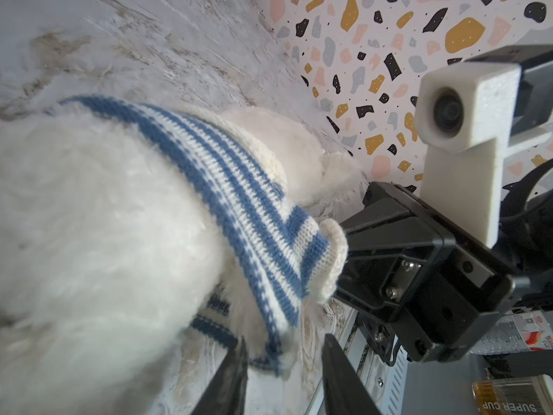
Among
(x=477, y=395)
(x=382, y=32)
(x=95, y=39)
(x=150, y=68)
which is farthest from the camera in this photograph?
(x=382, y=32)

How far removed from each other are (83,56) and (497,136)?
321mm

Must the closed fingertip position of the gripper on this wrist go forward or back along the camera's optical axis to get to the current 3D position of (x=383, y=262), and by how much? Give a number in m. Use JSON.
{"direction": "forward", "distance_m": 0.048}

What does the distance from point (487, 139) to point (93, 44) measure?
0.330 metres

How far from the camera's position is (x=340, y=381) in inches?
2.57

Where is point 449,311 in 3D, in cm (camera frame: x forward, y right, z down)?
(12.2, 9.6, 5.4)

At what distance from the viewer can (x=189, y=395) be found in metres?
0.161

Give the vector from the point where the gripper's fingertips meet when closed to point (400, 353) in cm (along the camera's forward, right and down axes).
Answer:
(26.0, 19.4, 16.1)

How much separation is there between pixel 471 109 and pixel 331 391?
0.116 meters

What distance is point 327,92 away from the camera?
65.7cm

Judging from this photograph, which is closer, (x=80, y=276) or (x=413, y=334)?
(x=80, y=276)

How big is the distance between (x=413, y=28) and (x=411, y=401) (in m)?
0.683

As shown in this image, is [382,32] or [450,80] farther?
[382,32]

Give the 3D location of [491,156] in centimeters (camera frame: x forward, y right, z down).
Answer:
(10.6, 10.0, -2.2)

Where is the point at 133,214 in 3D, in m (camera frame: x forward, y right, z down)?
(0.065, -0.039, 0.002)

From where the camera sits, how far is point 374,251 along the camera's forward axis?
0.125m

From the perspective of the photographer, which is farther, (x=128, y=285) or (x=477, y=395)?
(x=477, y=395)

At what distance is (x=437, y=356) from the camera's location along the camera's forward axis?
128 millimetres

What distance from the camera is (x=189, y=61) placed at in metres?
0.330

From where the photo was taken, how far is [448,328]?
12.1 centimetres

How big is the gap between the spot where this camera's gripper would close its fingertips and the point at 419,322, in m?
0.092

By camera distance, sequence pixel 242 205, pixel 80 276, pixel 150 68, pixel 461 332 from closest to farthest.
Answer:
pixel 80 276, pixel 242 205, pixel 461 332, pixel 150 68

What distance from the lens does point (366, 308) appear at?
0.475 ft

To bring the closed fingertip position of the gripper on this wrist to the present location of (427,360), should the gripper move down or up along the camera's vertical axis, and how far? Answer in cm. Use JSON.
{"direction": "down", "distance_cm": 2.7}

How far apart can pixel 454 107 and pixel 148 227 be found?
0.436 feet

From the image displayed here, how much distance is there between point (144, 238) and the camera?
66 millimetres

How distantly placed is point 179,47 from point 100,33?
96 millimetres
